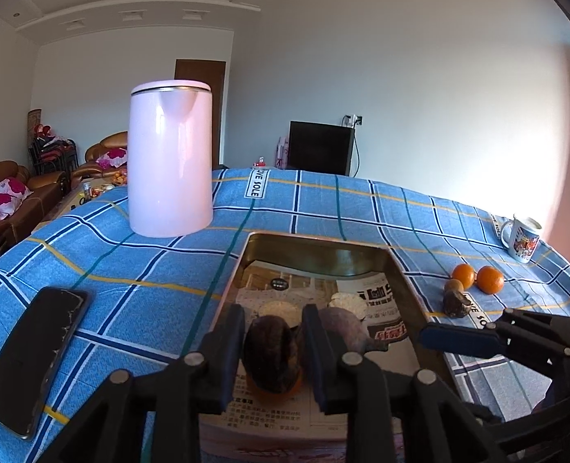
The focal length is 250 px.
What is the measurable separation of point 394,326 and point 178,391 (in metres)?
0.193

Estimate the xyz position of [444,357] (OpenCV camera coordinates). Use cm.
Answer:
(10.4, 7.8, 12.1)

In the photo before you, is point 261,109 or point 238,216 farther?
point 261,109

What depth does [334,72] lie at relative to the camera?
5.894 feet

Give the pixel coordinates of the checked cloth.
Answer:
[116,296]

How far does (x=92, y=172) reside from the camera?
7.921 feet

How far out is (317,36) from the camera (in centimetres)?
184.6

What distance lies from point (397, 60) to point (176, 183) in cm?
174.0

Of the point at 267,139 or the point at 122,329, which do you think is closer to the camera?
the point at 122,329

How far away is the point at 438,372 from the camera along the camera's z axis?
122 mm

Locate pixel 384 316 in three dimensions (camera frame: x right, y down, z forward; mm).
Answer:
(94, 78, 211)

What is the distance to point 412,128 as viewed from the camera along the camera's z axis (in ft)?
4.413

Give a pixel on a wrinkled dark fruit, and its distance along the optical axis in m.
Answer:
(271, 353), 0.099 m

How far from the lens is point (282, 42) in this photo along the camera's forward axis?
2.330 m

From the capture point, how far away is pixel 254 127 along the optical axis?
3.176 m

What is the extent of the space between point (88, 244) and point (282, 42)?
3.057 meters

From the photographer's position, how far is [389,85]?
140.5 centimetres

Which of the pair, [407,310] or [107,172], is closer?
[407,310]

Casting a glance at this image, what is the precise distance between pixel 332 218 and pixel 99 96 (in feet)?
13.995
